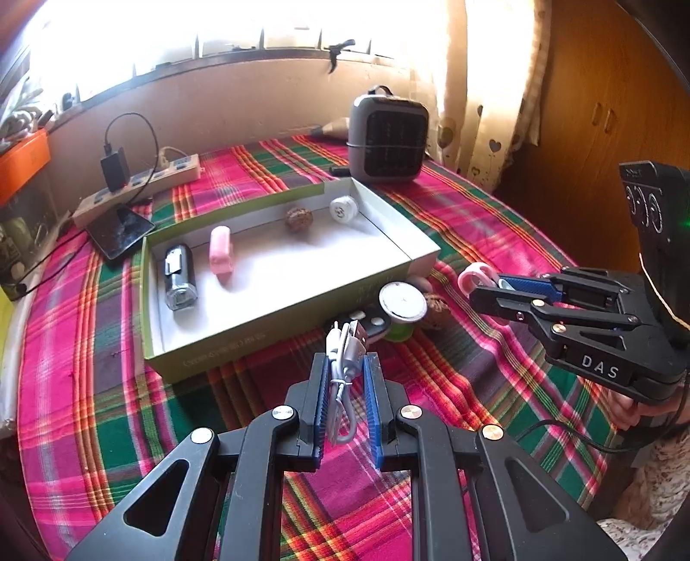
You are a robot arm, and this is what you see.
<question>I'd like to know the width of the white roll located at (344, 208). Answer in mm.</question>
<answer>31 millimeters</answer>
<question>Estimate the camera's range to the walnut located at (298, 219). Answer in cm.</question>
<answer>25 centimeters</answer>
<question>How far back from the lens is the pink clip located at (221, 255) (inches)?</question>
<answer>8 inches</answer>
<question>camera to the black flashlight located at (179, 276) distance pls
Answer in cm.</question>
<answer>19 centimeters</answer>
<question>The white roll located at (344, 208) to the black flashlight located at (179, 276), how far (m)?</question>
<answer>0.17 meters</answer>
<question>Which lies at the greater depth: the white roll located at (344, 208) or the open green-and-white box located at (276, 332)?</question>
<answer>the white roll</answer>
